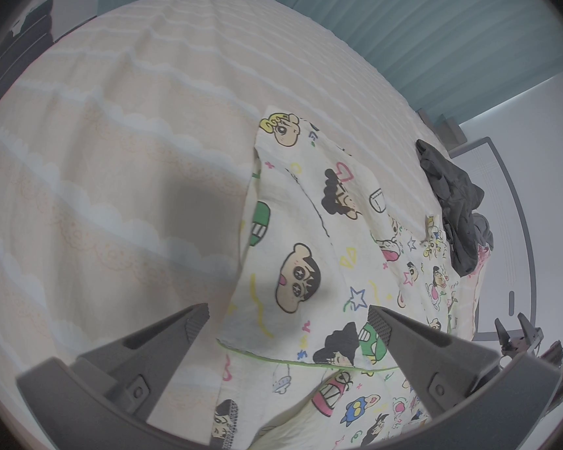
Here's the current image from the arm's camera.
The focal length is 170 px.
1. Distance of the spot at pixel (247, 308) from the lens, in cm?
10.4
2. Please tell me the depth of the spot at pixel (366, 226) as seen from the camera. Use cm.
18.0
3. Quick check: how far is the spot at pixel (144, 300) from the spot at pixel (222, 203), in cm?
8.0
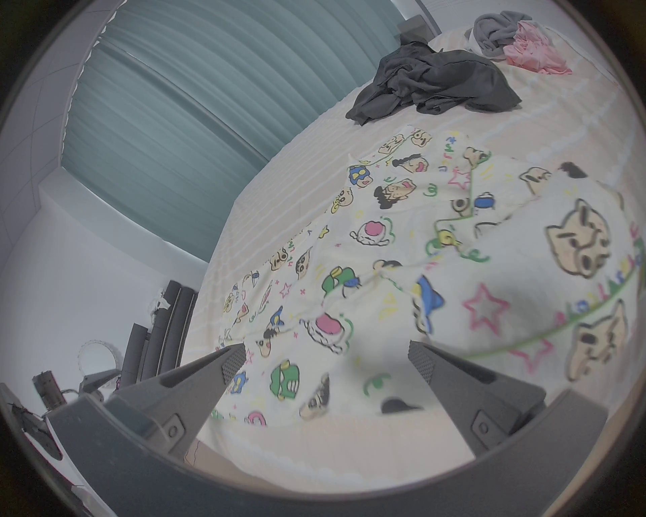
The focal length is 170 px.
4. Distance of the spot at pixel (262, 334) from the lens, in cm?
24.8
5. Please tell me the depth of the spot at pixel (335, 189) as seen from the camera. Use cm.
32.2
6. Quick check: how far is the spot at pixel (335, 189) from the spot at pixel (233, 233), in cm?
58.1
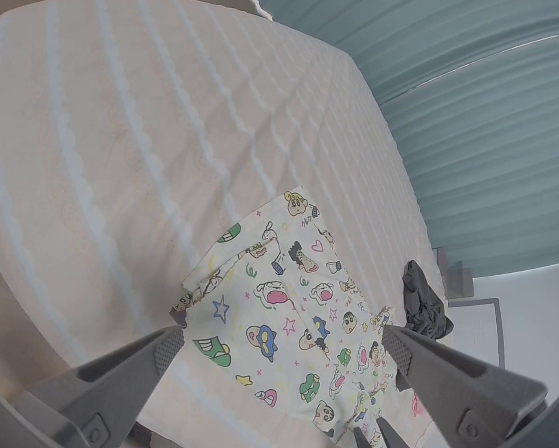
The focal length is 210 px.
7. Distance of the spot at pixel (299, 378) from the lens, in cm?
25.9
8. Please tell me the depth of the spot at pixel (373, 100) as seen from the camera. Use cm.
101.6
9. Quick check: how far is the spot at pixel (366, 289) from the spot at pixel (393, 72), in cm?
141.8
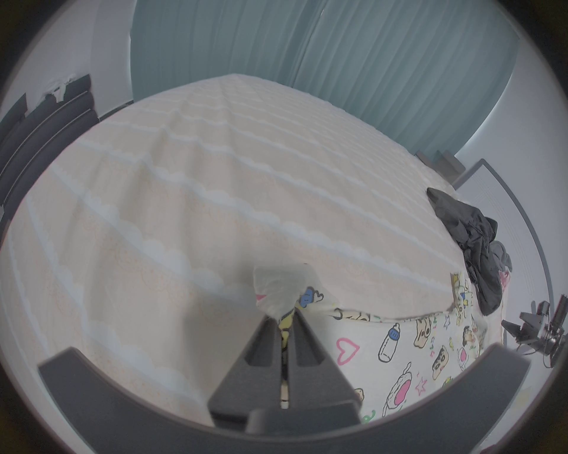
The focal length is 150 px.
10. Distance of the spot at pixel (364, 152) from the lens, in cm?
38.0
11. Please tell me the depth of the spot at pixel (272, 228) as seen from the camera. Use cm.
14.8
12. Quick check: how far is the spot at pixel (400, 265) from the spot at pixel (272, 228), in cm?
18.4
